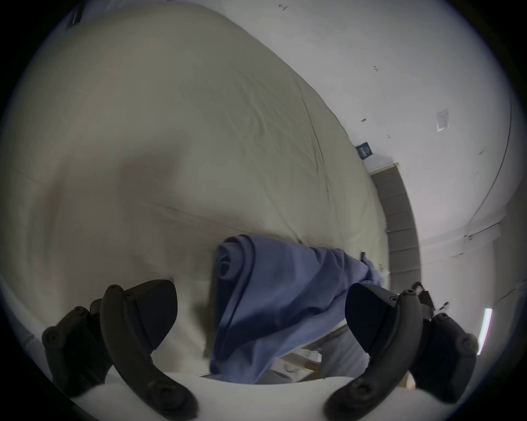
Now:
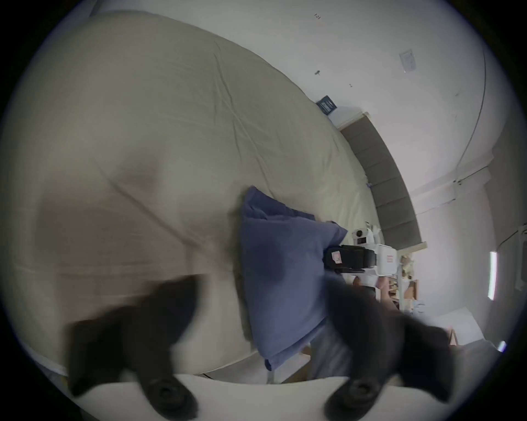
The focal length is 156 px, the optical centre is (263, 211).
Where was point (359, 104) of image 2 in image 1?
[392, 154]
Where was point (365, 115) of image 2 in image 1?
[395, 165]
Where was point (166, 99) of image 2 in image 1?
[289, 145]
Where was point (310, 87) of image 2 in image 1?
[354, 131]
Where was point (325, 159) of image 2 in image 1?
[362, 206]
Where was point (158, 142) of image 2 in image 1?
[293, 185]
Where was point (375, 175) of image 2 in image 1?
[394, 223]
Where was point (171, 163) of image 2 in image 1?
[300, 205]
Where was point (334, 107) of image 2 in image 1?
[370, 153]
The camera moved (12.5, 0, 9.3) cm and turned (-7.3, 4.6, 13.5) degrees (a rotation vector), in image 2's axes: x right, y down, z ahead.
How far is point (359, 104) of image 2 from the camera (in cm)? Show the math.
In image 1: (392, 154)
Lens distortion: too large to triangulate
Depth ≈ 99.0 cm
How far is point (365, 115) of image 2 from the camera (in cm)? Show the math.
In image 1: (395, 165)
Lens distortion: too large to triangulate
Depth ≈ 102.4 cm
